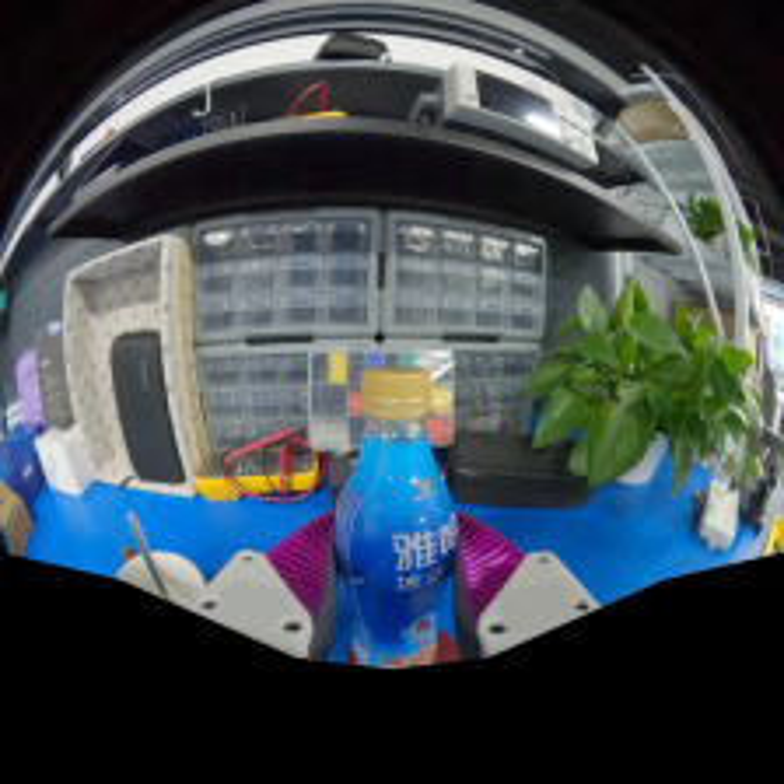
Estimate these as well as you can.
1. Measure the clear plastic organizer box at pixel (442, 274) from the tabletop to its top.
37.2 cm
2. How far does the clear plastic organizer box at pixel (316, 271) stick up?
37.2 cm
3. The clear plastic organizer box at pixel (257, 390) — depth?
41.7 cm
